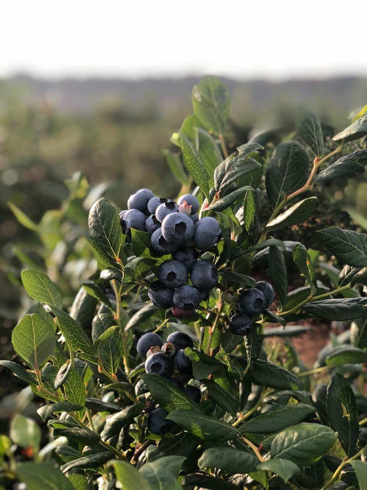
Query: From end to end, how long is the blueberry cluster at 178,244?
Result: 6.2 cm
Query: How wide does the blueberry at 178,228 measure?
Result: 1.6 cm
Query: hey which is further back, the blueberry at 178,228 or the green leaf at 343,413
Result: The green leaf
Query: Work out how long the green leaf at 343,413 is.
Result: 4.6 cm
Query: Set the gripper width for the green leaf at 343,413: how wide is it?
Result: 1.7 cm
